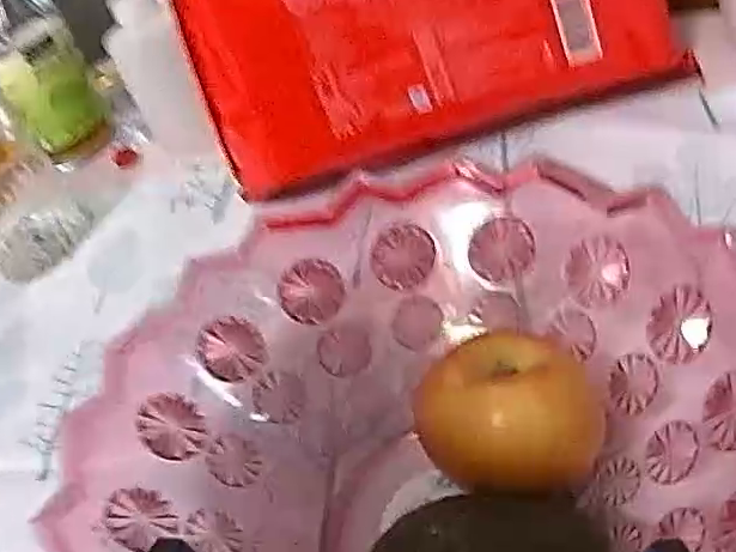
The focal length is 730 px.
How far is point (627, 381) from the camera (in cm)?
27.3
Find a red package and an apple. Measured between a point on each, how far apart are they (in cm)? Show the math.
Red package: at (399, 19), depth ~ 37.1 cm
Apple: at (511, 414), depth ~ 23.7 cm
Difference across the image ~ 20.6 cm
Depth difference = 37.1 - 23.7 = 13.4 cm
Straight-line distance = sqrt(difference across the image**2 + depth difference**2) = sqrt(20.6**2 + 13.4**2) = 24.6 cm
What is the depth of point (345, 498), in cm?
29.5
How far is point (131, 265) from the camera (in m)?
0.439
